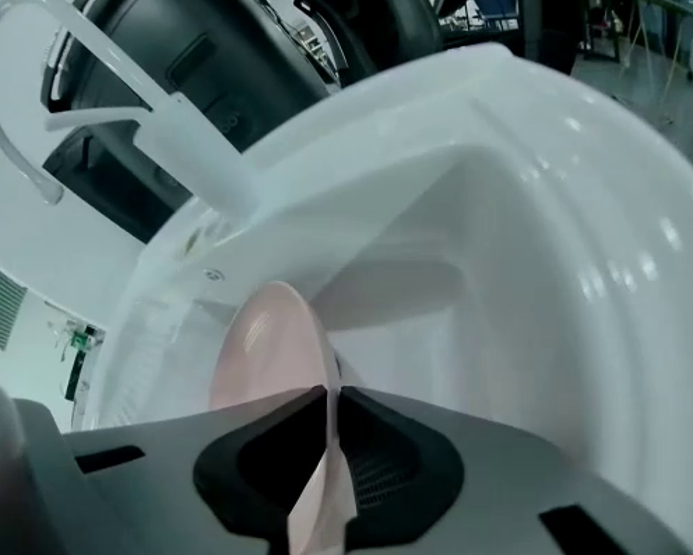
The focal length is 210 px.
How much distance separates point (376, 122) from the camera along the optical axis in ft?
0.39

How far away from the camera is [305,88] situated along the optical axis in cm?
37.1

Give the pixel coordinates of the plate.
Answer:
[259, 343]

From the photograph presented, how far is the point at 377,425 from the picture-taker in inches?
2.91

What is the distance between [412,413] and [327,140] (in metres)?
0.17

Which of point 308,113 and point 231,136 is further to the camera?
point 231,136

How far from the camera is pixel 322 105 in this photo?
136 mm

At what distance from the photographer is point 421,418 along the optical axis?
0.07 m

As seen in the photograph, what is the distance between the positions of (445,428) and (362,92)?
0.20 meters

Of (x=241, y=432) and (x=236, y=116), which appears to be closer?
(x=241, y=432)

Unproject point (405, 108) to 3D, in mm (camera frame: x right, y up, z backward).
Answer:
(38, 105, -109)

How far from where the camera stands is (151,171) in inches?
15.19

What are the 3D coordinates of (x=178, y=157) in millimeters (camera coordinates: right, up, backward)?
(-120, 88, -114)

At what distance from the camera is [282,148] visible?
0.502 ft

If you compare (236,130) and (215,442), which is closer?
(215,442)

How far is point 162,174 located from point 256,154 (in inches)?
18.83

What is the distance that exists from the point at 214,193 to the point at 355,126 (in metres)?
0.12

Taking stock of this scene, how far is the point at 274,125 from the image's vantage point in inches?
14.74
